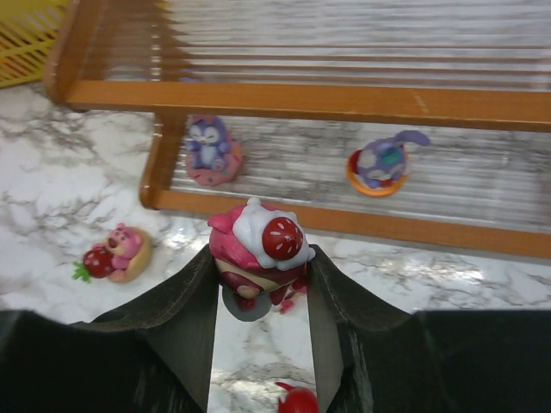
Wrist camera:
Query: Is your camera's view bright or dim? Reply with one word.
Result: Dim
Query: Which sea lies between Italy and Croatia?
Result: The Adriatic Sea
Query: Is the point at (145, 385) more than 0.12 meters from where the picture was taken? Yes or no?
Result: no
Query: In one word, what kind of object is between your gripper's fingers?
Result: Toy
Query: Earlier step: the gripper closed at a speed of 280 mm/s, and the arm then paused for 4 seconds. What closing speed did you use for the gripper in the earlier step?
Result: 280 mm/s
Query: In three-dimensional space, how far apart are the point at (325, 150) and the spot at (380, 165), in meters?
Result: 0.117
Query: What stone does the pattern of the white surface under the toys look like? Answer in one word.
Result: Marble
Query: Which sits in front relative to the camera, the point at (325, 150) or the pink toy at (257, 243)?
Result: pink toy at (257, 243)
